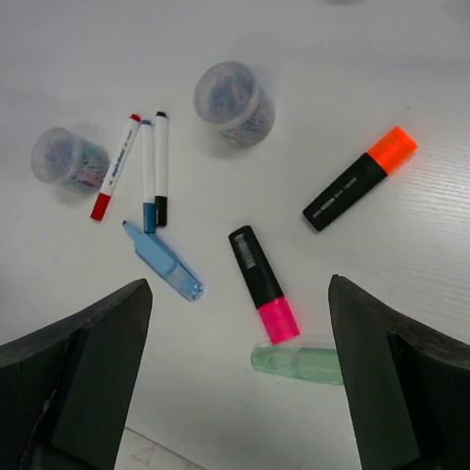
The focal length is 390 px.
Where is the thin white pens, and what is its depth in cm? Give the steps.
Position in the image: (116, 166)
Edges: (95, 219), (137, 115)
Size in pixels = √((137 − 95)² + (219 − 115)²) = 112 px
Actual size ≈ 12.2 cm
Depth = focal length × actual size ÷ size in pixels = 390 × 12.2 ÷ 112 = 42.5 cm
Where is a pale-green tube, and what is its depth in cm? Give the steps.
Position in the image: (298, 361)
Edges: (295, 379), (300, 346)
Size in pixels = √((300 − 295)² + (379 − 346)²) = 33 px
Actual size ≈ 2.7 cm
Depth = focal length × actual size ÷ size in pixels = 390 × 2.7 ÷ 33 = 31.9 cm
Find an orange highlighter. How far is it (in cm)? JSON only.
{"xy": [360, 179], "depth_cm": 31.6}
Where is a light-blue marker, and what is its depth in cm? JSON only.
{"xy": [163, 259], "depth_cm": 37.1}
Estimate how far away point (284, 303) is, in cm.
32.5
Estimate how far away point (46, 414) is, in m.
0.08
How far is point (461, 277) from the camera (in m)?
0.29
